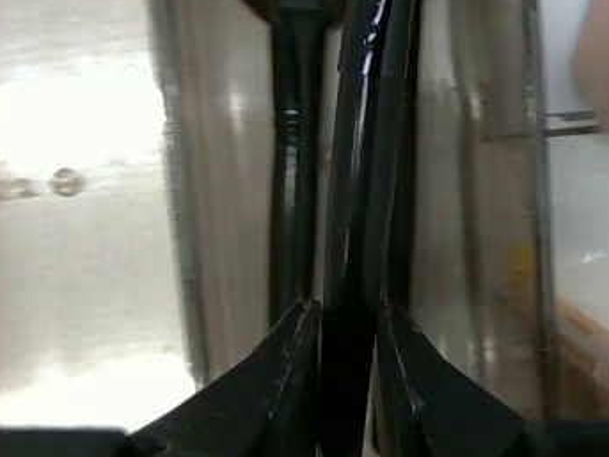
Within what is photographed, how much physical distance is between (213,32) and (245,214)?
5.2cm

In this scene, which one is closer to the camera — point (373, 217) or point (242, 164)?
point (373, 217)

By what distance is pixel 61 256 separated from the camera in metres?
0.204

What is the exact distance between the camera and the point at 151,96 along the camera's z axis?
0.656ft

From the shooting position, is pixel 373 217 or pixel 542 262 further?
pixel 542 262

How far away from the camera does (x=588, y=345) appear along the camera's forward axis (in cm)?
15.3

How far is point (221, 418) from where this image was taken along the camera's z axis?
0.085 metres

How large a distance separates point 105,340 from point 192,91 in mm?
77

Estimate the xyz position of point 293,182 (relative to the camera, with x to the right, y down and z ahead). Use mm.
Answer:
(-3, -13, 199)

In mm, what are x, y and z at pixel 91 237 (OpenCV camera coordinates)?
(-61, 2, 204)

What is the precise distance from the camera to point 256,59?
0.200m

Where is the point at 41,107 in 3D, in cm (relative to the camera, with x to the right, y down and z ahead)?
(-7.3, -3.4, 19.9)

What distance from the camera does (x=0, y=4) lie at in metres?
0.194

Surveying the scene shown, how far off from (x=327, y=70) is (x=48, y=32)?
78mm

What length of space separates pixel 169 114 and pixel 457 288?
0.100 metres

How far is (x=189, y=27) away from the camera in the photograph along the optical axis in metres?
0.198

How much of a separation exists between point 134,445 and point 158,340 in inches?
6.87

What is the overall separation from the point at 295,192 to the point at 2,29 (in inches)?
3.62

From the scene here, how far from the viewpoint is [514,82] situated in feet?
0.551

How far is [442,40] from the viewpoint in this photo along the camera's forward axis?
20.2cm

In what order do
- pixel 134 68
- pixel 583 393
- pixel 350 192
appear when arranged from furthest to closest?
pixel 134 68
pixel 583 393
pixel 350 192

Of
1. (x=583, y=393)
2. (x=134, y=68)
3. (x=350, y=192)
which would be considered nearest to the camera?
(x=350, y=192)
